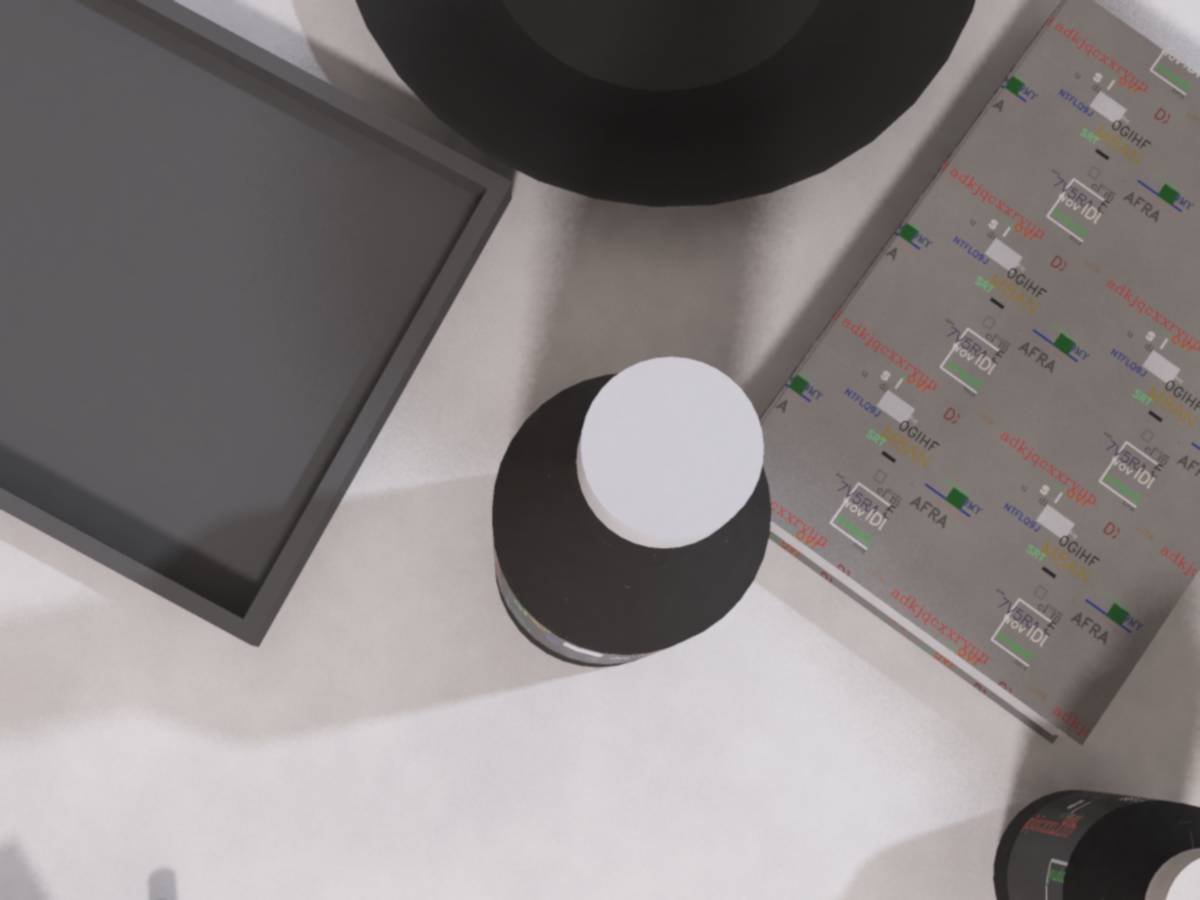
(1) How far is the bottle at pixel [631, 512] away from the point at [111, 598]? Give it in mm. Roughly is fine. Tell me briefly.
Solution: About 266 mm apart.
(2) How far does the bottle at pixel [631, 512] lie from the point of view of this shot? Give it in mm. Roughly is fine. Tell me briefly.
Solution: About 295 mm.
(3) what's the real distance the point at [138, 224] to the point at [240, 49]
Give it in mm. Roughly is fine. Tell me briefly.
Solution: roughly 59 mm
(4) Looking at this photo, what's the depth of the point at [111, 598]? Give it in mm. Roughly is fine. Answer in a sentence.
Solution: I'd estimate 516 mm.
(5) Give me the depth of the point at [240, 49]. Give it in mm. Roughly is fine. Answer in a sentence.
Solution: The depth is 523 mm.
